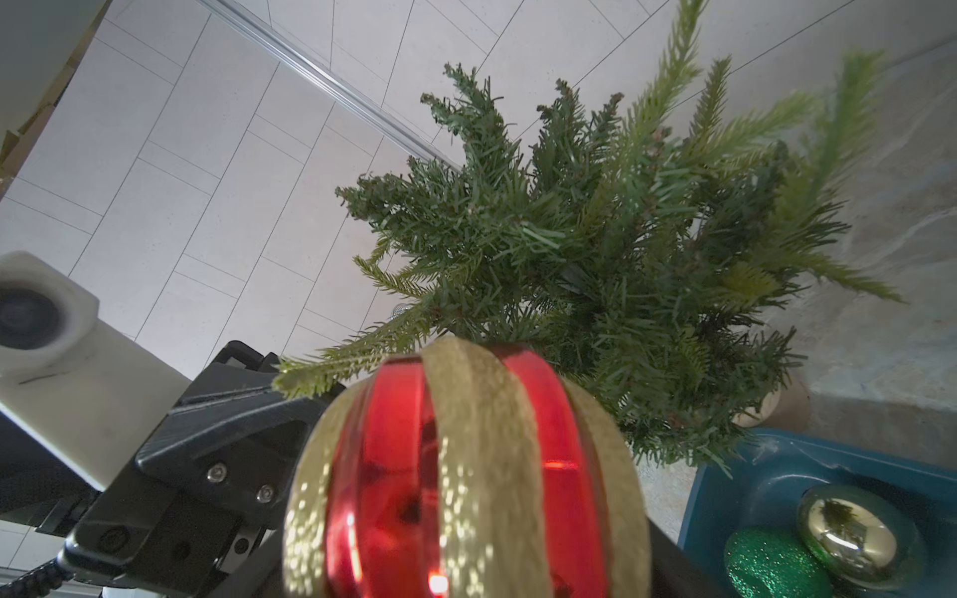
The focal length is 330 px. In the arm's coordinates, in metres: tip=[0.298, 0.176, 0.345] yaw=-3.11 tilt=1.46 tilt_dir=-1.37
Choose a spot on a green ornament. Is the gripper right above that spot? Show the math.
Green ornament: pixel (769, 565)
Where the gripper would land: (467, 505)
Offset right in the picture ~ -0.027 m (measured parallel to the ground, though from here the point appears right of the landing spot)
Offset up in the picture ~ 0.042 m (measured parallel to the ground, though from here the point appears below the landing spot)
Picture right, in the arm's axes = (cos(yaw), sin(yaw)) = (cos(-3.11), sin(-3.11)) = (-1.000, -0.032)
Picture up, in the arm's axes = (-sin(yaw), cos(yaw)) = (0.032, -1.000)
Move = offset right * picture right + offset up * picture up = -0.027 * (-1.000, -0.032) + 0.042 * (0.032, -1.000) = (0.028, -0.041) m
Goal = tip + move = (0.298, 0.176) + (0.028, -0.041) = (0.326, 0.135) m
Distance to move = sqrt(0.028**2 + (-0.041)**2) = 0.050 m
Lined up (within 0.02 m)? 0.050 >= 0.02, so no
